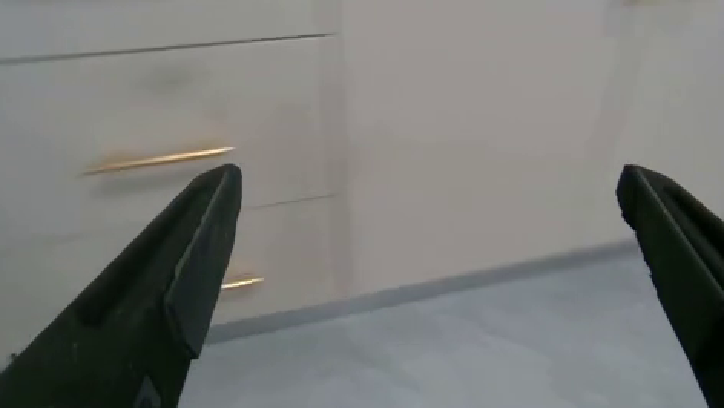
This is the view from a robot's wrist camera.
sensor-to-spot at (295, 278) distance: 77.9 cm
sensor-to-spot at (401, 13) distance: 55.7 cm
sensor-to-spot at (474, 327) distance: 91.1 cm
